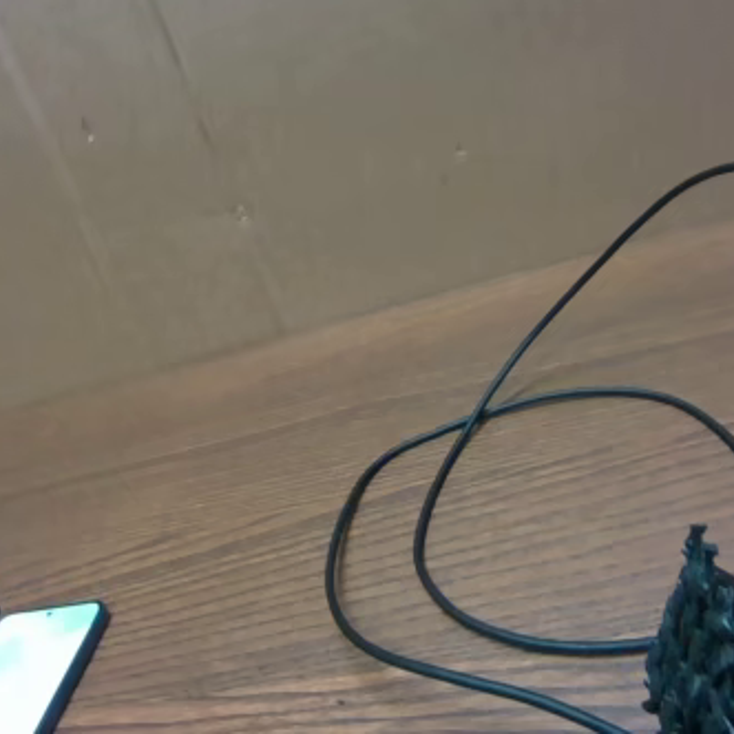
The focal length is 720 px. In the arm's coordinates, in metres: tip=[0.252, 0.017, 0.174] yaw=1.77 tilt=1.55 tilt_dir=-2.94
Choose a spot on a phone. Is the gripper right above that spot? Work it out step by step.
Phone: pixel (23, 677)
Spot straight below the gripper: below the picture
Offset right in the picture ~ -0.228 m
Offset up in the picture ~ 0.184 m
Picture right, in the arm's axes = (cos(yaw), sin(yaw)) = (cos(1.77), sin(1.77)) = (-0.198, 0.980)
Picture up, in the arm's axes = (-sin(yaw), cos(yaw)) = (-0.980, -0.198)
Move = offset right * picture right + offset up * picture up = -0.228 * (-0.198, 0.980) + 0.184 * (-0.980, -0.198) = (-0.135, -0.260) m
New position = tip + move = (0.252, 0.017) + (-0.135, -0.260) = (0.117, -0.243) m
Distance to move = sqrt((-0.135)**2 + (-0.260)**2) = 0.293 m
Lined up (within 0.02 m)? 0.293 >= 0.02, so no
